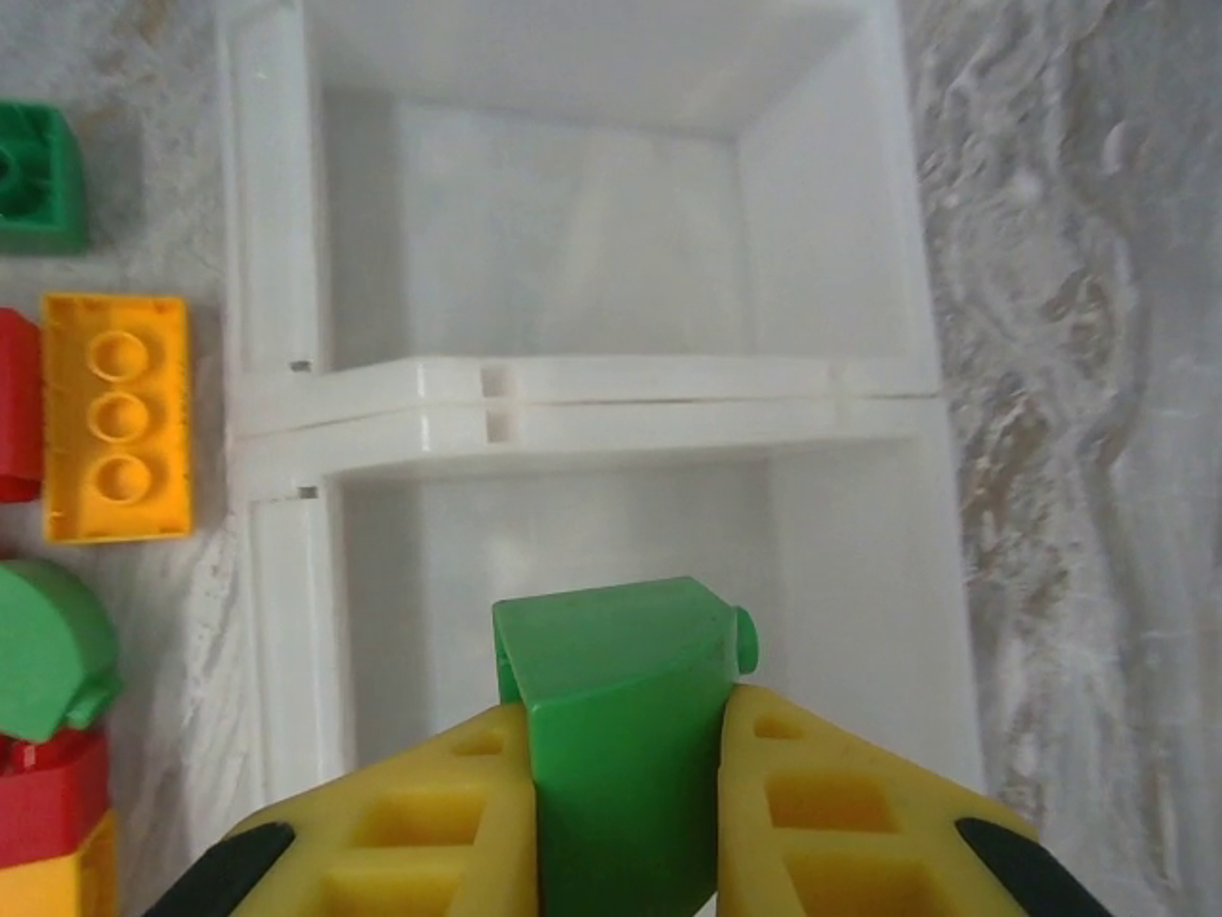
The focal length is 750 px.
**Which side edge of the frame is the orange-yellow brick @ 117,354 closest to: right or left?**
left

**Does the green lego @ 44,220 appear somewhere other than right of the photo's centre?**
yes

